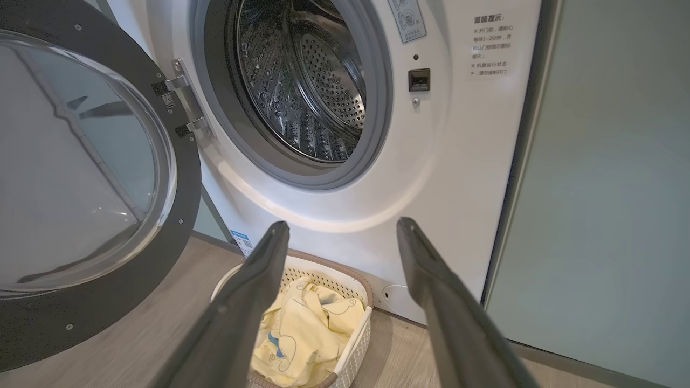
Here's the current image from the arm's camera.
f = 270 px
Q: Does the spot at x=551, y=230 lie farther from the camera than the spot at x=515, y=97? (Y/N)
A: Y
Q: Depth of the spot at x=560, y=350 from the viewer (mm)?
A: 370 mm
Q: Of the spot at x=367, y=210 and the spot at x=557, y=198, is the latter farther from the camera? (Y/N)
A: N
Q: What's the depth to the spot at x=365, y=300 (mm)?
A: 456 mm
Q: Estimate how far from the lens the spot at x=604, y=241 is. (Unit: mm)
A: 250 mm
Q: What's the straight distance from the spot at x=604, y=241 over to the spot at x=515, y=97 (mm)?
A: 177 mm
